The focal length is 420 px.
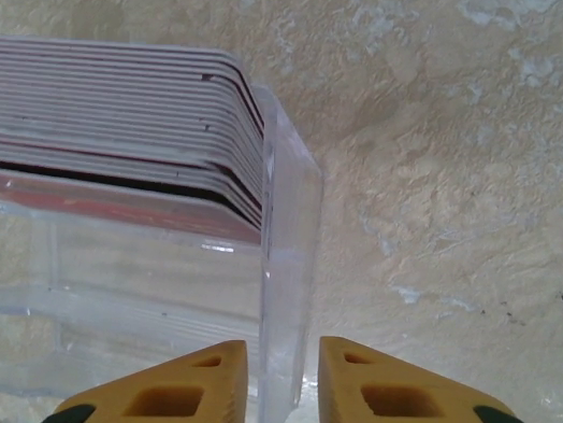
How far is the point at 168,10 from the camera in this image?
141 millimetres

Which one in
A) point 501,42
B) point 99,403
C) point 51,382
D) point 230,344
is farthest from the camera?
point 51,382

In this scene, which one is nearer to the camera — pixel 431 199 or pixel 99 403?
pixel 99 403

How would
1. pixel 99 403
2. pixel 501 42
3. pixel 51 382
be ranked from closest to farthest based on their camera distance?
1. pixel 99 403
2. pixel 501 42
3. pixel 51 382

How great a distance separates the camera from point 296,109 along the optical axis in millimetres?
139

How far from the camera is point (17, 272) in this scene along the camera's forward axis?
18.2 cm

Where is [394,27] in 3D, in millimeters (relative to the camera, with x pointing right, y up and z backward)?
(34, 55, -126)

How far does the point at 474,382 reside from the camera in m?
0.145

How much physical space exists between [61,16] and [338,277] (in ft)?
0.447

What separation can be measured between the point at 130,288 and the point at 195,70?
126 mm

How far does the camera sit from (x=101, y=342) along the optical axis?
179mm

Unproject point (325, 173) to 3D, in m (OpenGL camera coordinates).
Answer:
(0.015, 0.013, -0.141)

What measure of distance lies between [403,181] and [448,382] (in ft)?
0.249

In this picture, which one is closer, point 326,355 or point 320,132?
point 326,355

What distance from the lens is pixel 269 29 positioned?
0.135 meters

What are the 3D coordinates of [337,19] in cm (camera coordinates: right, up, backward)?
(1.7, 5.9, -13.0)

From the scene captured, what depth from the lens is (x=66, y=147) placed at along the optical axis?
6.6cm

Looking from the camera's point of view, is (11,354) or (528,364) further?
(11,354)

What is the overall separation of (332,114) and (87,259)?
4.47 inches

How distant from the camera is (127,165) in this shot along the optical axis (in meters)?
0.065

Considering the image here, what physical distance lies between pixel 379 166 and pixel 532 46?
54 mm

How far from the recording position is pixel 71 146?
0.217ft

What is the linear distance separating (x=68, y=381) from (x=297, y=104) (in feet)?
0.518
